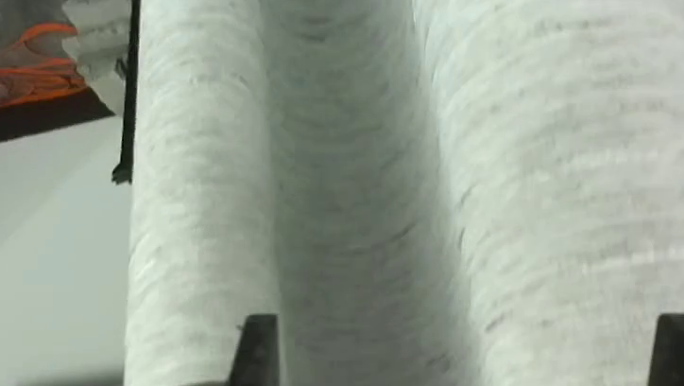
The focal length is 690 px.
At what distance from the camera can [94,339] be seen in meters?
1.696

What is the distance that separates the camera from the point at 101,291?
69.32 inches

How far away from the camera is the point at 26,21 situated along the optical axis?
2202 millimetres

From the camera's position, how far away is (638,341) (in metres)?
0.184

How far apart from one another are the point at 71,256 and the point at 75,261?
0.071 ft

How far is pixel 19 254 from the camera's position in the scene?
1895mm

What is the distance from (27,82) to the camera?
2.399m

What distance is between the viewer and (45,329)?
175.2cm

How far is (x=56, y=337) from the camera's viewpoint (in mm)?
1730

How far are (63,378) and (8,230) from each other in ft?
1.714

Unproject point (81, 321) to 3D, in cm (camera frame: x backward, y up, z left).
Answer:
(-173.5, -32.7, 66.4)

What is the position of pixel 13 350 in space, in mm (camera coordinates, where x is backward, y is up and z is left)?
(-1749, -406, 848)

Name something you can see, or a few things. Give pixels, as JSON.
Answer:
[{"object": "light grey curtain", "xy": [590, 151]}]
